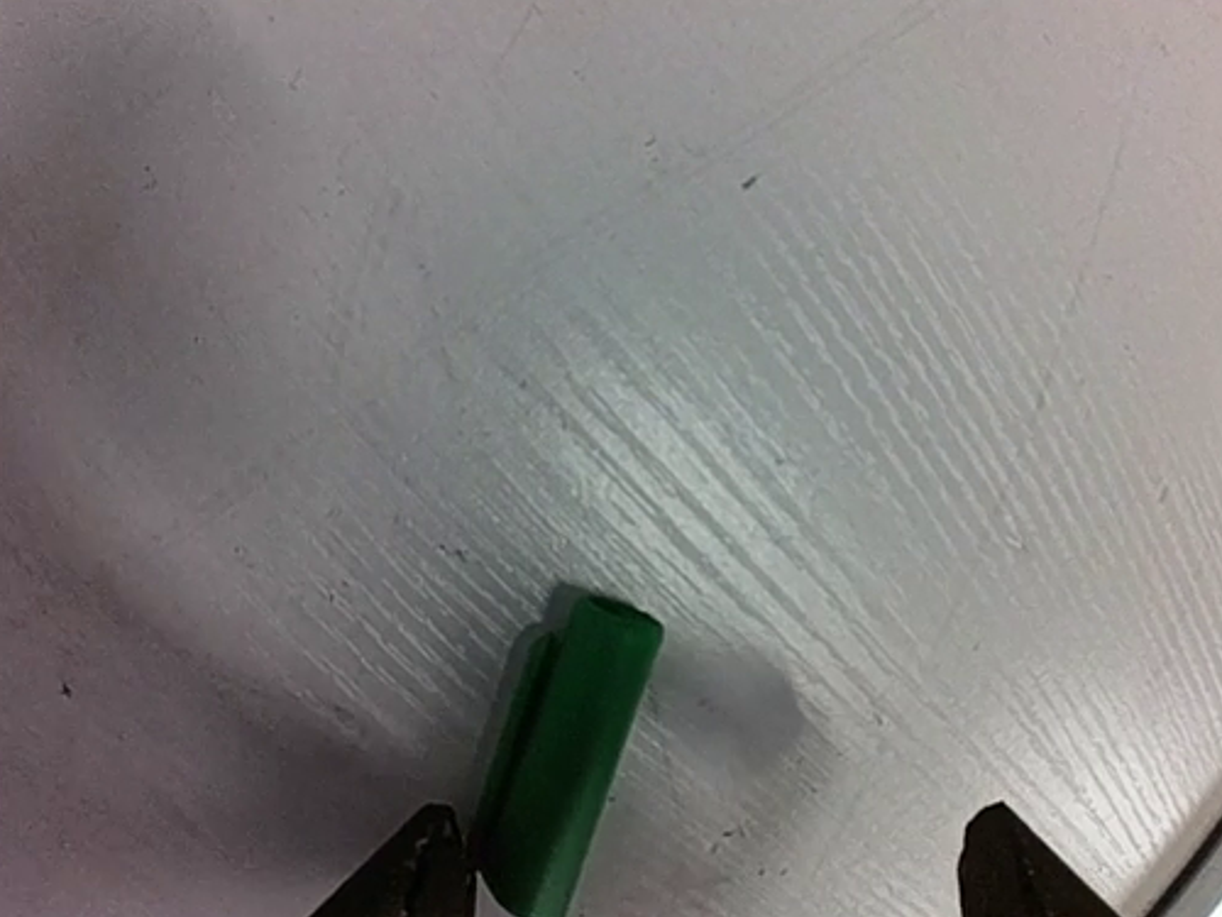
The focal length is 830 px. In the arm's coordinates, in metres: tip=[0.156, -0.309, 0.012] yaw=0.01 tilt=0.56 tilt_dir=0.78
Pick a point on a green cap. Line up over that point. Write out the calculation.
Green cap: at (585, 671)
Going straight down, the gripper lands at: (685, 795)
Gap right in the image ≈ -0.014 m
Gap up in the image ≈ 0.022 m
Image right, in the arm's axes = (cos(yaw), sin(yaw)) = (cos(0.01), sin(0.01)) = (1.000, 0.010)
Image up, in the arm's axes = (-sin(yaw), cos(yaw)) = (-0.010, 1.000)
Move = gap right * image right + gap up * image up = -0.014 * (1.000, 0.010) + 0.022 * (-0.010, 1.000) = (-0.014, 0.022) m
New position = tip + move = (0.156, -0.309) + (-0.014, 0.022) = (0.142, -0.287) m
Length of the move = sqrt((-0.014)^2 + 0.022^2) = 0.026 m
Lined up to begin with (within 0.02 m)? 0.026 >= 0.02, so no
